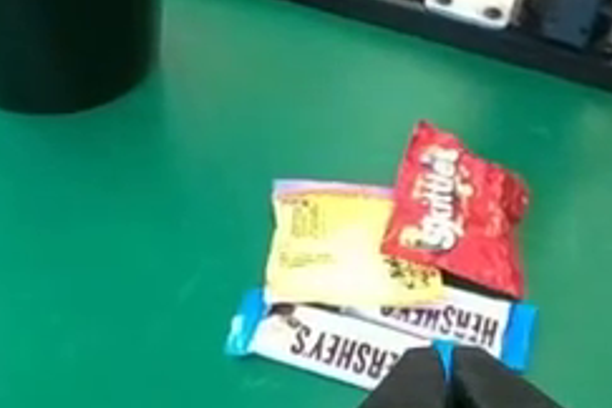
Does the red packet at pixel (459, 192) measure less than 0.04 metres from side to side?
No
